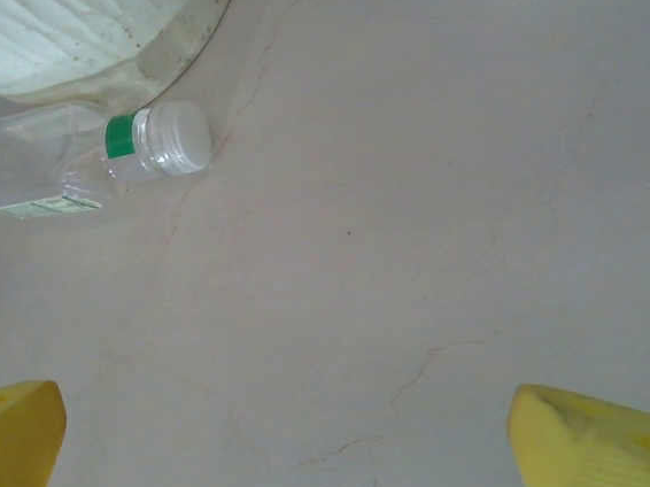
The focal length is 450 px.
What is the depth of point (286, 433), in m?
0.217
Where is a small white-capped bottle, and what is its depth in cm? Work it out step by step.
Location: (56, 159)
Opposite edges: (77, 103), (89, 209)
Apparent size = √((89 − 77)² + (209 − 103)²) = 107 px
Real size ≈ 6.4 cm
Distance = focal length × real size ÷ apparent size = 450 × 6.4 ÷ 107 = 26.9 cm
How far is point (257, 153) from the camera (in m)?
0.256
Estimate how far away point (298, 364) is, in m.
0.221
